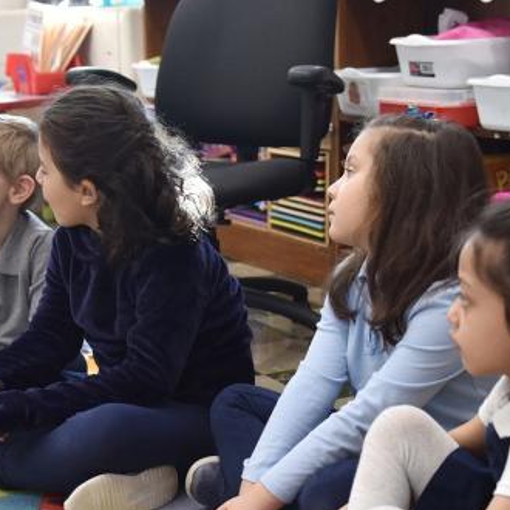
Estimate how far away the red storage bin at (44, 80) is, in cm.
364.6
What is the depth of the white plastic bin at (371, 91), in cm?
274.4
